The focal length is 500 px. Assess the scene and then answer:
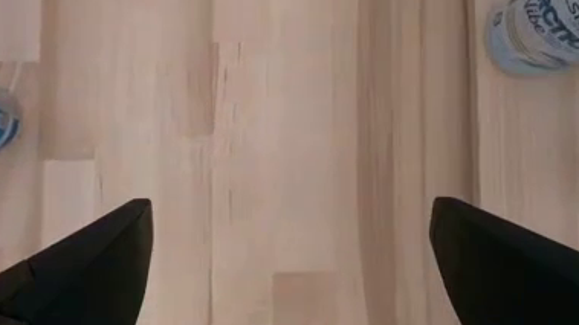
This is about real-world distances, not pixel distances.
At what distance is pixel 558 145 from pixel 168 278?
0.294 m

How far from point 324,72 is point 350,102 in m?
0.031

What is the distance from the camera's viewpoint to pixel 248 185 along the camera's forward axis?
38.1cm

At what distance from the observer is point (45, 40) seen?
14.70 inches

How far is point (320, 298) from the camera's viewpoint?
0.384 meters

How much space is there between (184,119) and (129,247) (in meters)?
0.301

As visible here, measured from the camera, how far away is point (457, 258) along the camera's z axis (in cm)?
9.9

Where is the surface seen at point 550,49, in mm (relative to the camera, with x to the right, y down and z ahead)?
(145, -63, 282)

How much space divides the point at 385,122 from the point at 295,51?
0.293 ft

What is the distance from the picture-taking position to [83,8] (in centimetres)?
37.5

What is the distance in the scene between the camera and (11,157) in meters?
0.372

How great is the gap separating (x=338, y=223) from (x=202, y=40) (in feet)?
0.581

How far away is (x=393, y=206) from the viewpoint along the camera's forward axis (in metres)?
0.387

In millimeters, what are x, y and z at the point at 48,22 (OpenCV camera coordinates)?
(-193, -112, 373)

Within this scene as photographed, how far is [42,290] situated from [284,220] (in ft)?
1.058

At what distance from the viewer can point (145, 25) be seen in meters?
0.377

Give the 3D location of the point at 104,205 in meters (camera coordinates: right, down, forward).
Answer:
(-0.144, 0.033, 0.376)

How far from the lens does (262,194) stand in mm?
382
